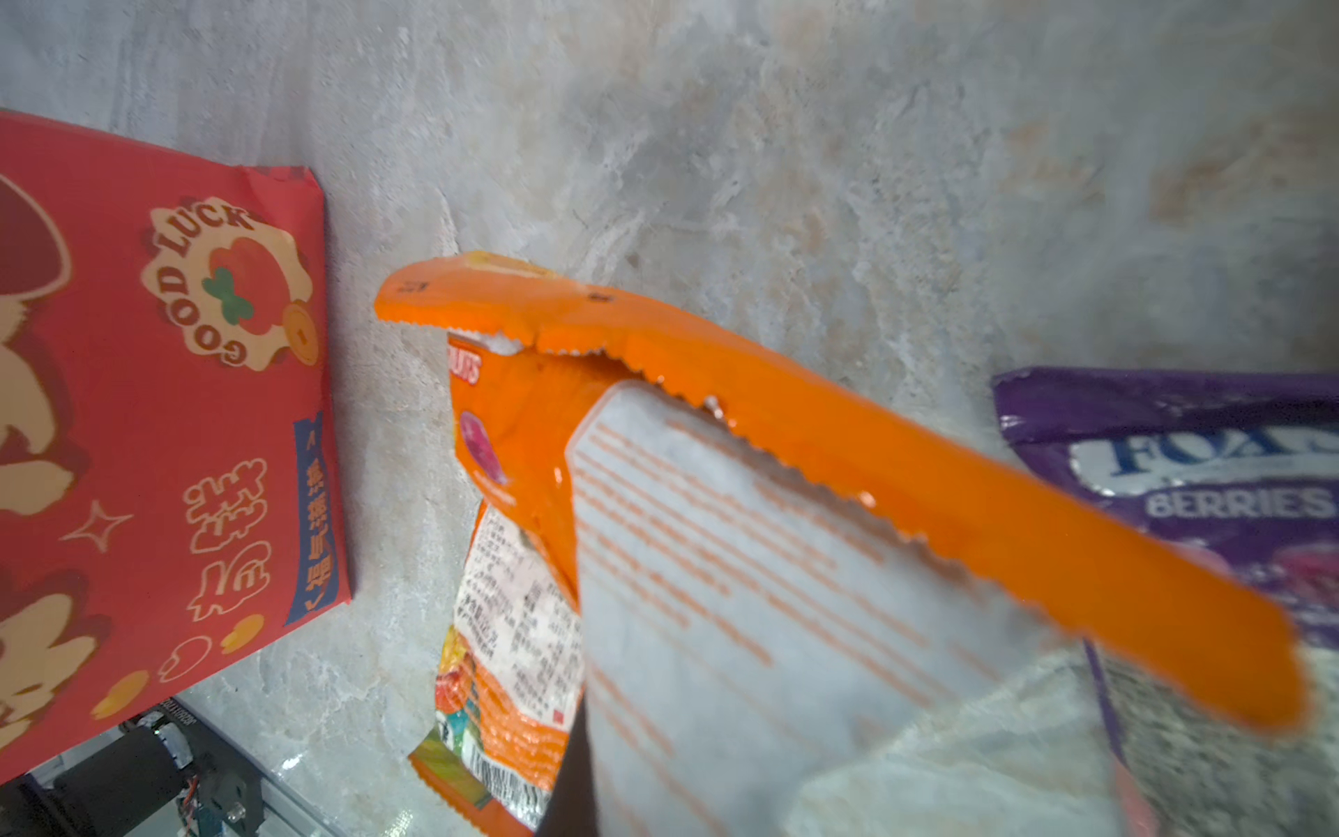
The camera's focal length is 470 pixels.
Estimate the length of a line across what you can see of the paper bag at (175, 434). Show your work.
Physical size ≈ 19.0 cm
Opposite edges: (175, 151), (175, 694)
Size in pixels = 694 - 151 = 543 px
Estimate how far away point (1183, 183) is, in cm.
10.4
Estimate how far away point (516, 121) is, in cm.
16.4
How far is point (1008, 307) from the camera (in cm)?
12.0
